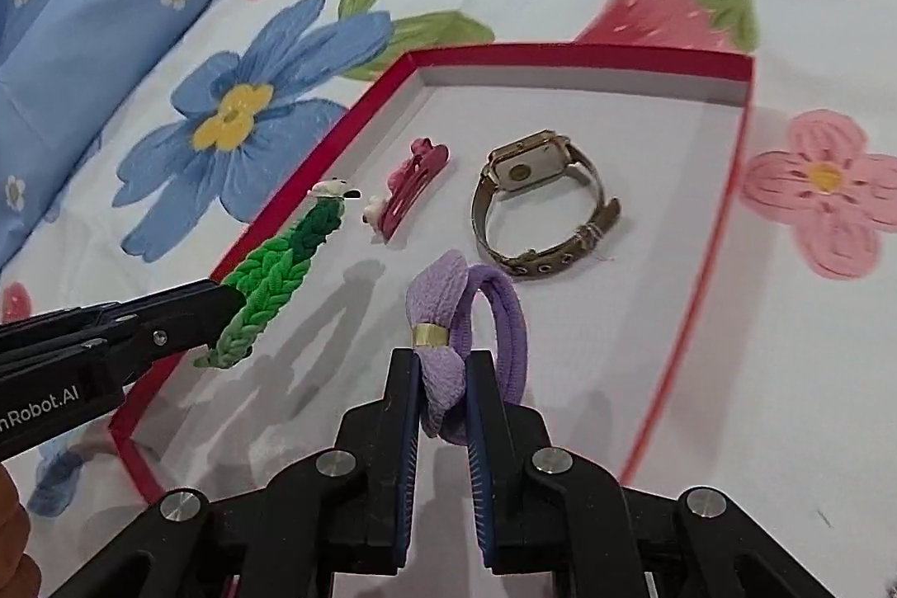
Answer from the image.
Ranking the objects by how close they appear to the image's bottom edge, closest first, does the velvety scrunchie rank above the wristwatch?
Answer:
Yes
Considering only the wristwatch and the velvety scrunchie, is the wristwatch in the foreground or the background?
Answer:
The background
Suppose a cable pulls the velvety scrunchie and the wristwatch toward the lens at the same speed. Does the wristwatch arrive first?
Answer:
No
